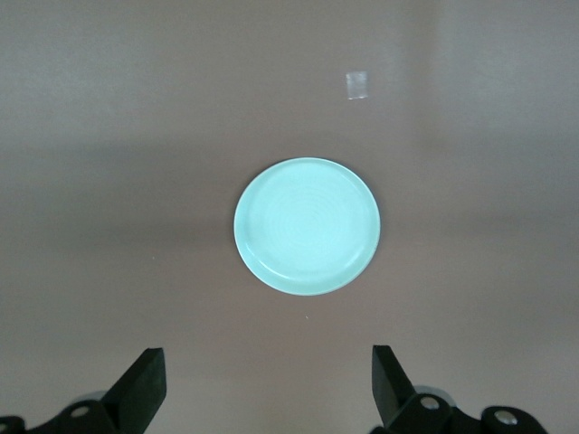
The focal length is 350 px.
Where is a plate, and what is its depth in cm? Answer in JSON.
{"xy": [306, 221], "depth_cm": 45.8}
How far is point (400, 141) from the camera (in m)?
0.430
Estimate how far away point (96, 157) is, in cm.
43.2
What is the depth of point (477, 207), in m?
0.457
